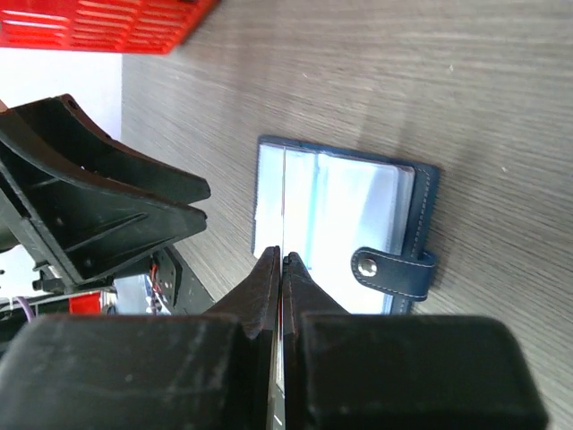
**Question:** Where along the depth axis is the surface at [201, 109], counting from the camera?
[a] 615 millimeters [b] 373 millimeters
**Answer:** b

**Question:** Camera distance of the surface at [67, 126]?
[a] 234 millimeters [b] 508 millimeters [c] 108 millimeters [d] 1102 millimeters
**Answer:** a

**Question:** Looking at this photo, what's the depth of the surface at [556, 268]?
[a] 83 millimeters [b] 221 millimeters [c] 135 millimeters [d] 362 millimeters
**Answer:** c

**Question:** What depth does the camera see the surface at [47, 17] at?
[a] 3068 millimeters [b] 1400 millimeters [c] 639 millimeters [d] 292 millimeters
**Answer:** d

